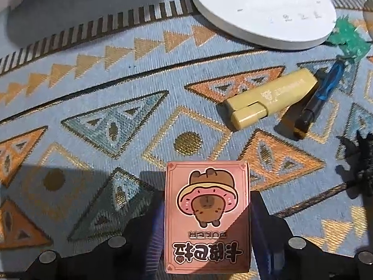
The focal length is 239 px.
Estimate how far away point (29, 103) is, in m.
0.165
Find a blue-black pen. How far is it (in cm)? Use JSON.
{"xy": [318, 100], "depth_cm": 15.4}
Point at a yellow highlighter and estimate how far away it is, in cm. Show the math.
Pixel: (269, 100)
Edge pixels: (265, 83), (279, 112)
Span in pixels = sqrt((279 - 265)^2 + (112 - 83)^2) = 32 px
Physical span ≈ 2.3 cm
Depth = focal length * physical span / span in pixels = 239 * 2.3 / 32 = 17.2 cm
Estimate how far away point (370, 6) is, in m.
0.255
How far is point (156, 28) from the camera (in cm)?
19.8
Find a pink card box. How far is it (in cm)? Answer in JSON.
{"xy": [207, 214], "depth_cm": 10.3}
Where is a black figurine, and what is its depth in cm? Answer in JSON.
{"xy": [367, 162], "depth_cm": 14.8}
